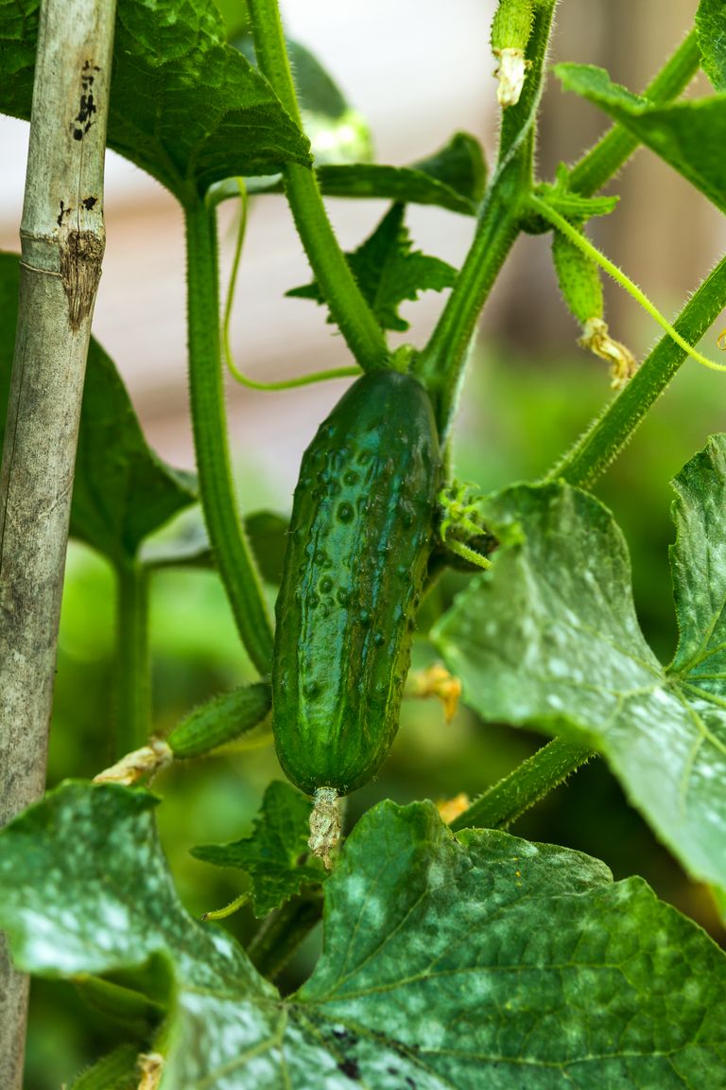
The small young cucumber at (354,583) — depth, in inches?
Around 18.3 inches.
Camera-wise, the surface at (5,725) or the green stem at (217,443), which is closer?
The surface at (5,725).
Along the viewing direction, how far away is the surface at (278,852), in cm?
Around 48.1 centimetres.
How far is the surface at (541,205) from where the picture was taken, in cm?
Around 48.0 centimetres.
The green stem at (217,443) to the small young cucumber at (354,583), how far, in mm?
Around 64 millimetres.
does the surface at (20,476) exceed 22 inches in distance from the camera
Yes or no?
No.
